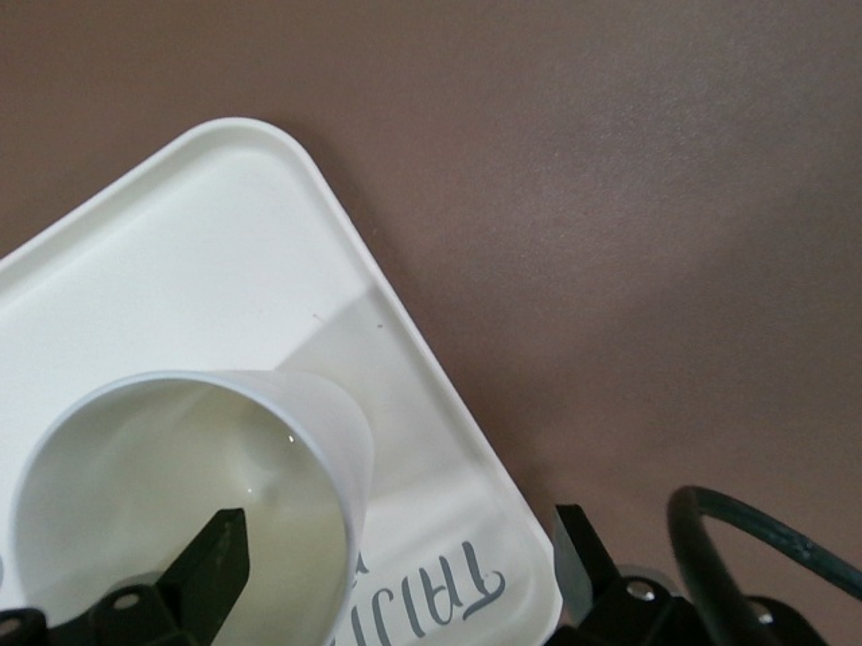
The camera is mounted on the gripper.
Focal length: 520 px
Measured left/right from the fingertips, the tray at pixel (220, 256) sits 7 centimeters left.
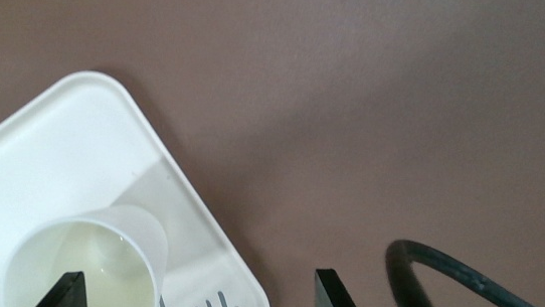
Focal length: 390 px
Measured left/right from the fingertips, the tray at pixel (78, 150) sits 9 centimeters left.
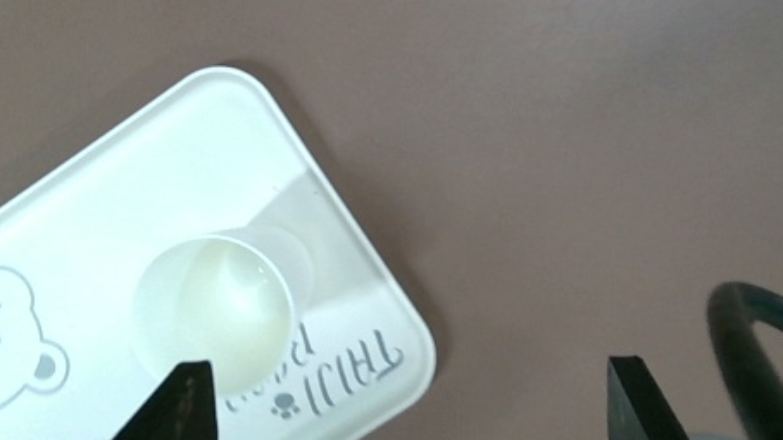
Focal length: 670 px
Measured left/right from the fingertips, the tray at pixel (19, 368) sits 24 centimeters left.
